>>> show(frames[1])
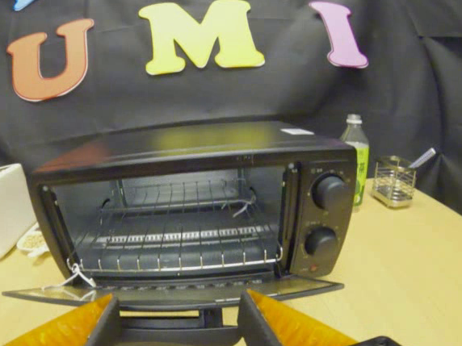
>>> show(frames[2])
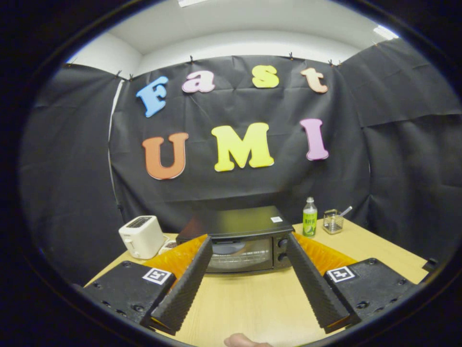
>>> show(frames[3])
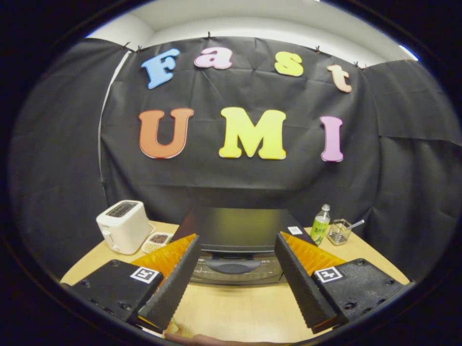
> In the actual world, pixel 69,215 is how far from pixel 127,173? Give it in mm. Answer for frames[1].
approximately 108 mm
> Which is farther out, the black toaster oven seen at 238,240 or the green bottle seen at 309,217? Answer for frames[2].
the green bottle
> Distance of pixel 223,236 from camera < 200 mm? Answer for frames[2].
no
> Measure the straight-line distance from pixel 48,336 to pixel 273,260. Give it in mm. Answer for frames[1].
approximately 250 mm
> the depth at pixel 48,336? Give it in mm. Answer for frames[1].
approximately 66 mm
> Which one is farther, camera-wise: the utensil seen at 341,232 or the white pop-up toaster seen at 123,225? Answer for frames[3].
the utensil
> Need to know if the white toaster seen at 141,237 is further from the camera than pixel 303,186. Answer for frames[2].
no
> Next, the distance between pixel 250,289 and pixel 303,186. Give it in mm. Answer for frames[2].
approximately 764 mm
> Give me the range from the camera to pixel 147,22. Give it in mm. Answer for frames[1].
approximately 638 mm
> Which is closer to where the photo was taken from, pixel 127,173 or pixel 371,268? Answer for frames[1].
pixel 127,173
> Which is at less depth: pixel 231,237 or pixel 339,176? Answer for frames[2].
pixel 231,237
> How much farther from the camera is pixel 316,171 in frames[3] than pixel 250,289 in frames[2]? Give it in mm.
444 mm
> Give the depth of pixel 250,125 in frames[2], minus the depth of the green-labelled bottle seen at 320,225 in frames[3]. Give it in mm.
478 mm
